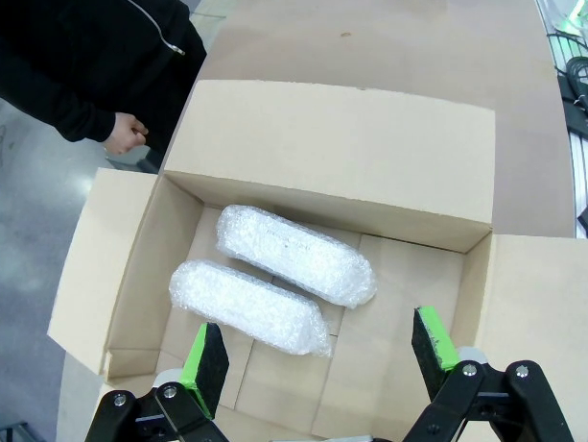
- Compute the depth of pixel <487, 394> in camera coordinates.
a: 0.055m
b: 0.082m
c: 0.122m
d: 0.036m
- b
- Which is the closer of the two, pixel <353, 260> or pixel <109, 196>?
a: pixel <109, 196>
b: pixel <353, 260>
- b
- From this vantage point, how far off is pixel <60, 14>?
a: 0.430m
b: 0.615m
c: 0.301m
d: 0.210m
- a
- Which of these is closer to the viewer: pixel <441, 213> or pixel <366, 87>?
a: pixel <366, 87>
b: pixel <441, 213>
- b
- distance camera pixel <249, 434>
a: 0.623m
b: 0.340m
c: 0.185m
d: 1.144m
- b
